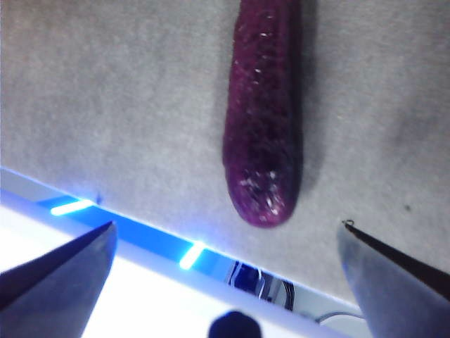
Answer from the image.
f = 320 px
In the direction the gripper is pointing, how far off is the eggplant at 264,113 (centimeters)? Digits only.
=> 4.9
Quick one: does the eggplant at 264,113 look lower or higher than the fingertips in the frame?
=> higher
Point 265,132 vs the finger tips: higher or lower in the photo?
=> higher
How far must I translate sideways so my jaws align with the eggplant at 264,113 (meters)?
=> right by 0.018
